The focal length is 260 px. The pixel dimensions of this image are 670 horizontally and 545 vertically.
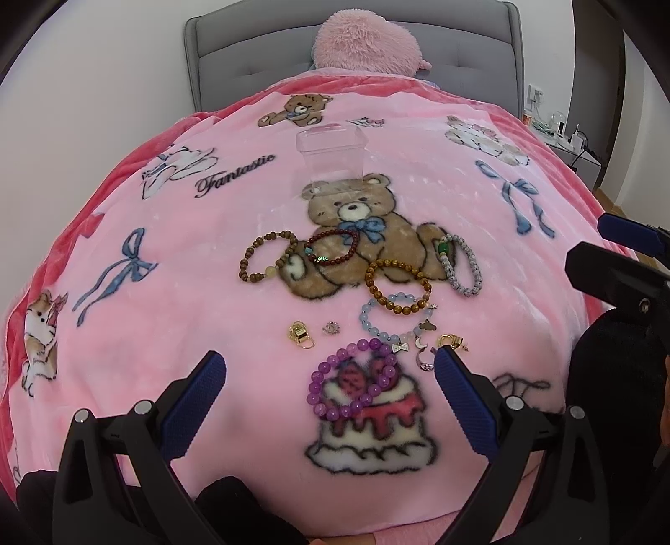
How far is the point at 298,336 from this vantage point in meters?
0.221

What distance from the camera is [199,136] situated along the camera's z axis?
23.39 inches

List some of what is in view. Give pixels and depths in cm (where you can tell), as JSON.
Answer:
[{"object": "purple bracelet", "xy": [352, 384]}, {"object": "clear box", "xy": [333, 157]}, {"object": "pink blanket", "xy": [201, 302], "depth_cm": 25.0}]

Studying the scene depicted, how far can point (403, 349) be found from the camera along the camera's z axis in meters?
0.203

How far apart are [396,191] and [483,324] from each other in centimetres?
22.0

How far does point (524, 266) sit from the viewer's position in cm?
24.0

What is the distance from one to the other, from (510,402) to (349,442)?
135 millimetres

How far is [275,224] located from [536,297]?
327 mm

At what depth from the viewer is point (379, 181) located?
0.365 meters

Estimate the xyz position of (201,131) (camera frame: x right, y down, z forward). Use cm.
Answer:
(-41.5, -48.1, 64.4)

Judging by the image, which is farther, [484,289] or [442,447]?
[484,289]

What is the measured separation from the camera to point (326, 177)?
37.2 centimetres

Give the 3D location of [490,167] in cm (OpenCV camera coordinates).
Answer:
(28.9, -21.0, 37.1)

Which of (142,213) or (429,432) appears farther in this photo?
(142,213)

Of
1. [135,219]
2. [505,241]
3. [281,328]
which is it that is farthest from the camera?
[135,219]

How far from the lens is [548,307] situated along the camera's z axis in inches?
8.06

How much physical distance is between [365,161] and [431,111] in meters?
0.389

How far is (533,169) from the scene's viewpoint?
1.267 feet
